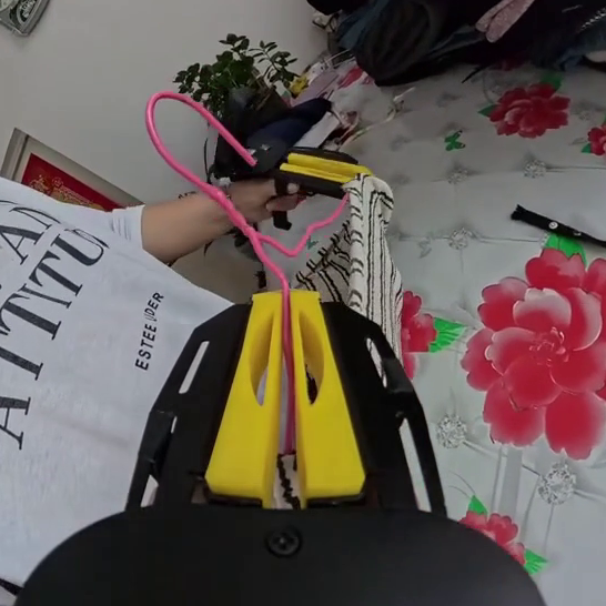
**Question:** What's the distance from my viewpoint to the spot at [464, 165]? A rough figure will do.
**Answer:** 0.37 m from the camera.

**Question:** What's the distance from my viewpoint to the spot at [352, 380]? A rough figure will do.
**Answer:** 0.08 m from the camera.

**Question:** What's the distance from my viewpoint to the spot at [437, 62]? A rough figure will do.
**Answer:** 0.47 m from the camera.

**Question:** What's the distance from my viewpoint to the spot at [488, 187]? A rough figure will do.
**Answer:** 0.33 m from the camera.

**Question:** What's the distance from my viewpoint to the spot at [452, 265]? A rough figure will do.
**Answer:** 0.32 m from the camera.

